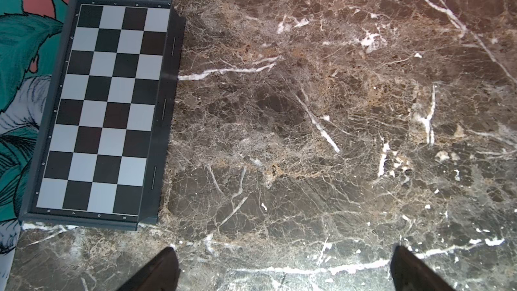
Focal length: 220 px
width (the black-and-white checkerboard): 10.9 centimetres
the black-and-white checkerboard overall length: 22.1 centimetres
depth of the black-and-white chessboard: 23.5 centimetres
